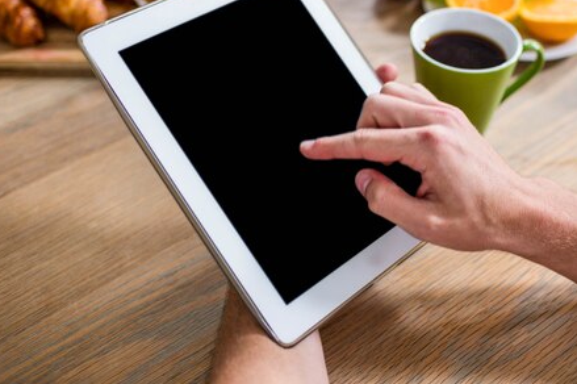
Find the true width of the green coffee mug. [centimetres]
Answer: The green coffee mug: about 9.8 cm.
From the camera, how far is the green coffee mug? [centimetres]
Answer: 65.9 cm, roughly.
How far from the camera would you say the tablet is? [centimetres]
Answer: I'd estimate 60.9 cm.
